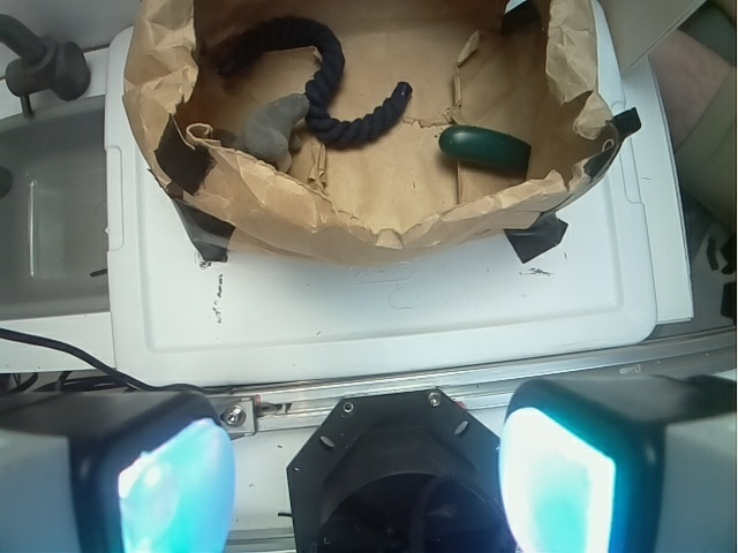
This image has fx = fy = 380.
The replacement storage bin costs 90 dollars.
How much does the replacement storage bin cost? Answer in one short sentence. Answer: The replacement storage bin costs 90 dollars.
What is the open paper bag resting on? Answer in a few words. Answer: A white plastic lid
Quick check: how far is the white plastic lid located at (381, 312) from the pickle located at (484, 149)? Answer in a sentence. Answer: A straight line from the white plastic lid located at (381, 312) to the pickle located at (484, 149) would be 5.3 in long.
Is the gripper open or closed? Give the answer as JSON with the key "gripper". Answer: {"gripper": "open"}
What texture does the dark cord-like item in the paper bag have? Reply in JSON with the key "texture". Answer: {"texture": "twisted rope"}
